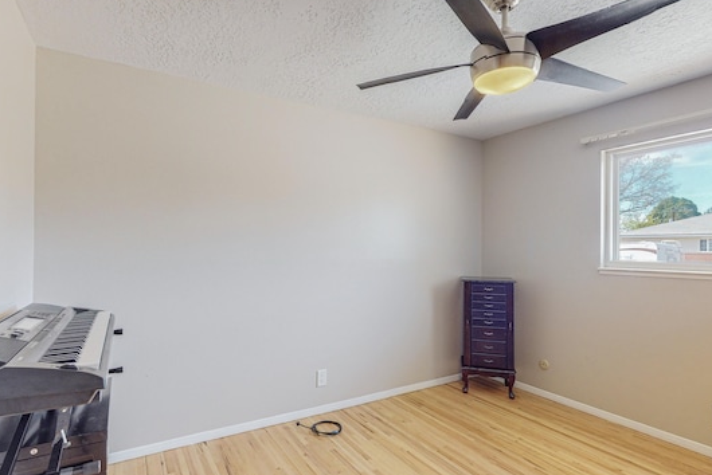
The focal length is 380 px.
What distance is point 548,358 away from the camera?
10.6ft

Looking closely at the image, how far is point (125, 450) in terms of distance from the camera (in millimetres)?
2329

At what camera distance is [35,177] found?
7.07ft

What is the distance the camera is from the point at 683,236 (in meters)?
2.56

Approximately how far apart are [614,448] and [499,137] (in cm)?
275

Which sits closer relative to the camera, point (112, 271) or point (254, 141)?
point (112, 271)

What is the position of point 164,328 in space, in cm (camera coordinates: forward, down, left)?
(245, 57, 120)

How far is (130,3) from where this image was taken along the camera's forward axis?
181 cm

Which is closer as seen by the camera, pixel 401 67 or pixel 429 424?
pixel 401 67

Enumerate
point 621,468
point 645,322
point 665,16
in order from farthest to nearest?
point 645,322 → point 621,468 → point 665,16

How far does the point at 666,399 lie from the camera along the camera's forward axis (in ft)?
8.19

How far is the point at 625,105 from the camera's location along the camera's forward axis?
2774mm

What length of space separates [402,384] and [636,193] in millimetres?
2463

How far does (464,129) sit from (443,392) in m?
2.44

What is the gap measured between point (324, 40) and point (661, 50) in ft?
6.15

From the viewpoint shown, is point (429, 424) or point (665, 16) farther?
point (429, 424)

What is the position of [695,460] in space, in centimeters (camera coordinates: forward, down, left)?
(224, 138, -210)

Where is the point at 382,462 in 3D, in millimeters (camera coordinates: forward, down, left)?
(2284, 1364, -163)

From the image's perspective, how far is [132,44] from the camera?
2158 millimetres

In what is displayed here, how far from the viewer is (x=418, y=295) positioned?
352 cm

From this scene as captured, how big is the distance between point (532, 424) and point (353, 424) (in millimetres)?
1319

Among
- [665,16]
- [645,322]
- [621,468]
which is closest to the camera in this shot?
[665,16]

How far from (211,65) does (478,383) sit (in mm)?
3439
